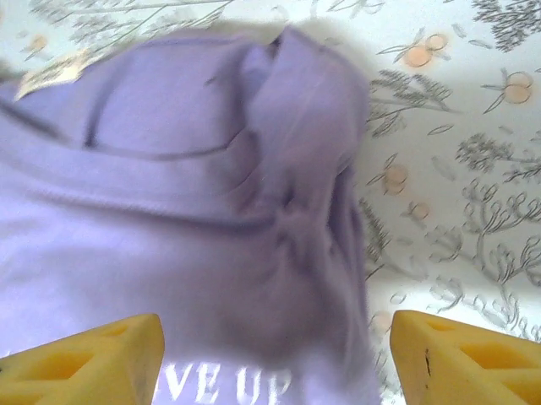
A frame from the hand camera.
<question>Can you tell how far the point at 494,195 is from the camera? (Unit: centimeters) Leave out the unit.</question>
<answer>14.9</answer>
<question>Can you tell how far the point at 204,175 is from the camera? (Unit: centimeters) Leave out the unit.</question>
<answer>12.6</answer>
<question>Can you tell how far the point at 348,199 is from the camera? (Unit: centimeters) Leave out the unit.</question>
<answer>14.6</answer>
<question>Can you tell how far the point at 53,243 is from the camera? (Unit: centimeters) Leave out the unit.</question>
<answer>12.9</answer>
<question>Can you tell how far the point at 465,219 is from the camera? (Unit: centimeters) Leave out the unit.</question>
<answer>15.0</answer>
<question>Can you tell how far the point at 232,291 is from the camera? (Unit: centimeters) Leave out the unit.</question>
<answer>12.0</answer>
